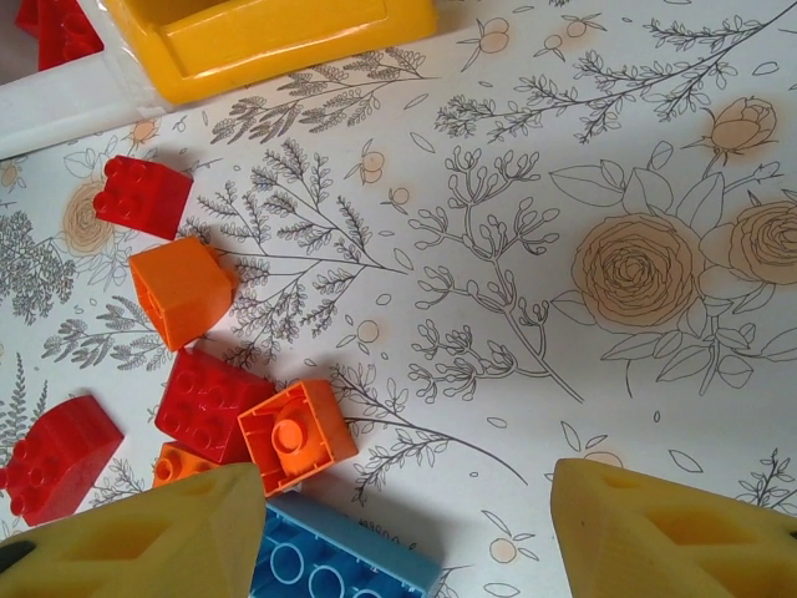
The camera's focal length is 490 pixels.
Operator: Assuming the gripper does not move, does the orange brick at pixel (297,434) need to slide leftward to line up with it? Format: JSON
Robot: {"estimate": false}
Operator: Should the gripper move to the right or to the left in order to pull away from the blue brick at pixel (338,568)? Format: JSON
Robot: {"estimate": "right"}
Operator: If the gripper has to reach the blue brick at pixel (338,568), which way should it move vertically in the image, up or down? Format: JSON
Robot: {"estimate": "down"}
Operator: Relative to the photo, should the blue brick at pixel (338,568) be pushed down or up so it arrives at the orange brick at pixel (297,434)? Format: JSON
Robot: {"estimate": "up"}
